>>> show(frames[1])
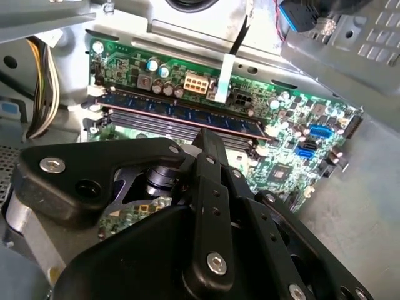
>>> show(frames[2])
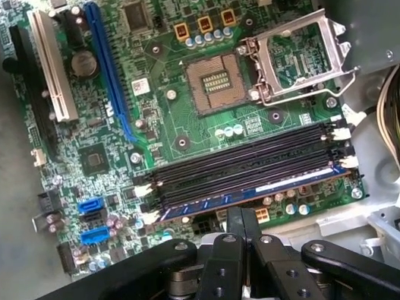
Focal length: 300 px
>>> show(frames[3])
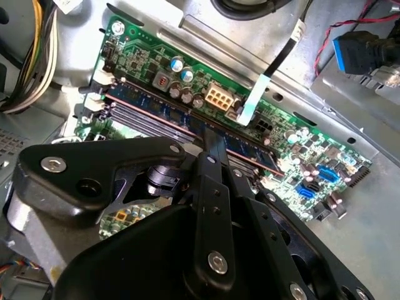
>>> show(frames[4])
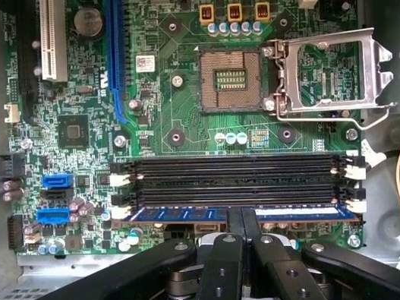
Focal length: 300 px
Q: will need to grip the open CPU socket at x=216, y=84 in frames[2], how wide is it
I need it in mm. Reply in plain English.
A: Probably around 40 mm.
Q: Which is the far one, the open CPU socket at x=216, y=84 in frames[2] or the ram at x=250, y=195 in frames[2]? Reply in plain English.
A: The open CPU socket is further.
